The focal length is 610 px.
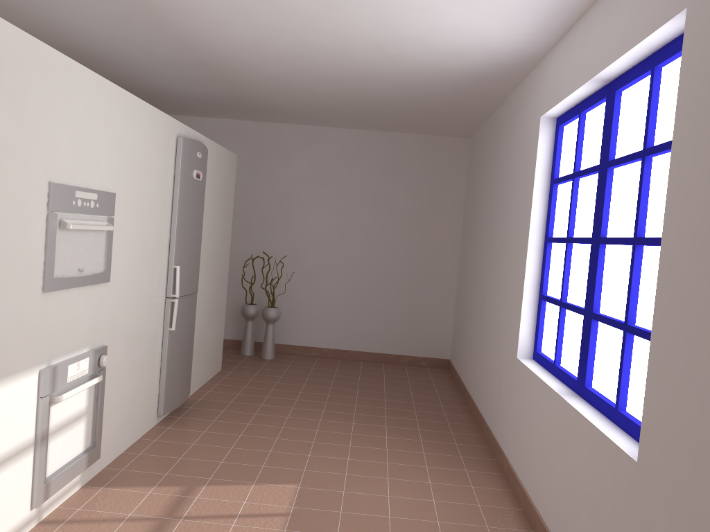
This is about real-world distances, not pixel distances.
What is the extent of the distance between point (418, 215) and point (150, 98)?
9.66ft

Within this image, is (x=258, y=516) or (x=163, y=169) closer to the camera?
(x=258, y=516)

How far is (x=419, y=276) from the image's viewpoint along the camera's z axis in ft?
21.9

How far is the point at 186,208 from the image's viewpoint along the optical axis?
4115 mm

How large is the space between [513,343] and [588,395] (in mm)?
1089

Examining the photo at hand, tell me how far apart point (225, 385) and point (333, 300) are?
6.09 ft

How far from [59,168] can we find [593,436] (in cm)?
241

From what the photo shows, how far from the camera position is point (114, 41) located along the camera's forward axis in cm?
405

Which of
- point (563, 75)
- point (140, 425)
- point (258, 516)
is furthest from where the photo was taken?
point (140, 425)

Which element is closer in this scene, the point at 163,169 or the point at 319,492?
the point at 319,492

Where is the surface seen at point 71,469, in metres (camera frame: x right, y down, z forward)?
(-1.33, 0.95, 2.88)

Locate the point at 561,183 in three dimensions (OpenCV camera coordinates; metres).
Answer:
(1.16, -0.47, 3.46)

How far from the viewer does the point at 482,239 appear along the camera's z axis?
5274 millimetres

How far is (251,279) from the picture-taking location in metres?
6.50

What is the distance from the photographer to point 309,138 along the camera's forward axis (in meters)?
6.64

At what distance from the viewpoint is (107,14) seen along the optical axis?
11.5 feet

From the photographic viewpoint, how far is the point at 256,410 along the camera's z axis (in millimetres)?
4565

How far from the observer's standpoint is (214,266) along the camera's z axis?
5.19 meters

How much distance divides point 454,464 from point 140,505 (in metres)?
1.86

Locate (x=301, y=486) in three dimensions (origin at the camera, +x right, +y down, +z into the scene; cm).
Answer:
(-29, 118, 327)

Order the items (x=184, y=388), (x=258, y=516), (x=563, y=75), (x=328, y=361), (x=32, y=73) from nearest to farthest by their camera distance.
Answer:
(x=32, y=73) → (x=258, y=516) → (x=563, y=75) → (x=184, y=388) → (x=328, y=361)

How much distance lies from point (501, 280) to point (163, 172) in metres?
2.37

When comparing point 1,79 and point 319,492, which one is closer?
point 1,79
